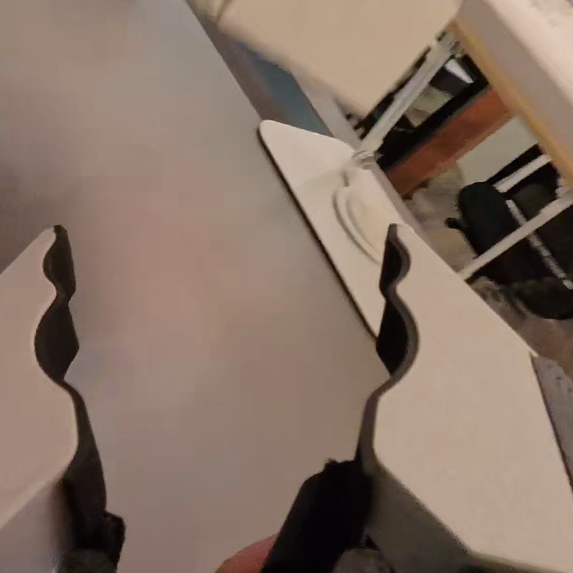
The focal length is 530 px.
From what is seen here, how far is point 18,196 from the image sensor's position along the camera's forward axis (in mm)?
231

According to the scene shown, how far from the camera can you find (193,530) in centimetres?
20.7

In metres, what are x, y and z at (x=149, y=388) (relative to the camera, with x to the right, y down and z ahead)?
(-0.061, 0.044, 0.227)

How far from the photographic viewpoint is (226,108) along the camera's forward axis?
0.42 meters

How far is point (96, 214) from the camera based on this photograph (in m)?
0.26

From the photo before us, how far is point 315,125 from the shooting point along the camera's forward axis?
539 millimetres

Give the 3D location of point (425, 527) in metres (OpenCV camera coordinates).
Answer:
(0.016, 0.029, 0.068)

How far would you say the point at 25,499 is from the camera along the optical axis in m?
0.06

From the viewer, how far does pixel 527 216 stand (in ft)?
7.06

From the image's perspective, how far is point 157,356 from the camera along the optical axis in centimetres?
23.9

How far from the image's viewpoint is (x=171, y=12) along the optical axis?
0.45 metres
